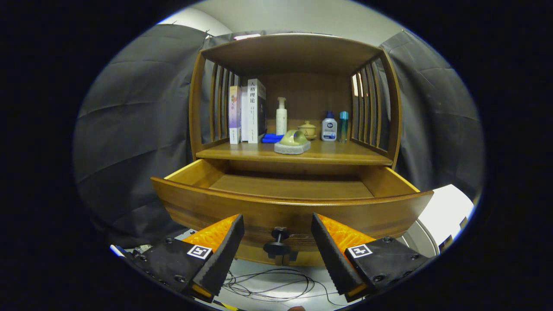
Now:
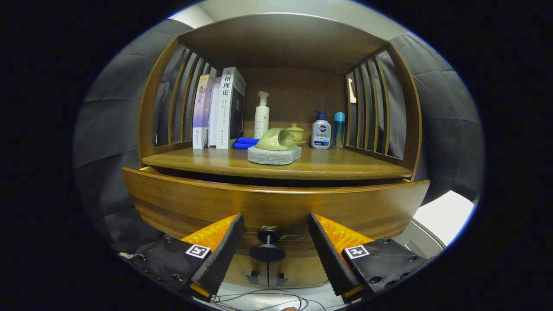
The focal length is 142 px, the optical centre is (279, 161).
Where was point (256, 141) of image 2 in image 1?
[279, 137]
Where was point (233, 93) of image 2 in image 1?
[258, 100]
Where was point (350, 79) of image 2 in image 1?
[353, 81]
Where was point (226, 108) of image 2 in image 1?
[254, 113]
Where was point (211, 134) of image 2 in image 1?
[244, 132]
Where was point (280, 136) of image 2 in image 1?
[295, 135]
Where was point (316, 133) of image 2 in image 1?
[324, 129]
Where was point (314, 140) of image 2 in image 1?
[323, 134]
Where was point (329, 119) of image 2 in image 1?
[336, 117]
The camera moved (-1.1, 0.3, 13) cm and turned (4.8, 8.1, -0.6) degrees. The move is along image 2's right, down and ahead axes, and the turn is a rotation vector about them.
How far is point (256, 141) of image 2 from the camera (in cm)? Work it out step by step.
Match in image 1: (279, 137)
Lens distortion: small
With the camera's turn undone = (279, 137) rotated by (-4.8, -8.1, 0.6) degrees = (259, 149)
Parallax in y = 149 - 141 = 8 px, too small to triangulate
Estimated depth ≈ 36.3 cm
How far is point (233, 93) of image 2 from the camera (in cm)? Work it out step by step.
Match in image 1: (258, 100)
Lens distortion: too large to triangulate
Estimated depth ≈ 32.5 cm
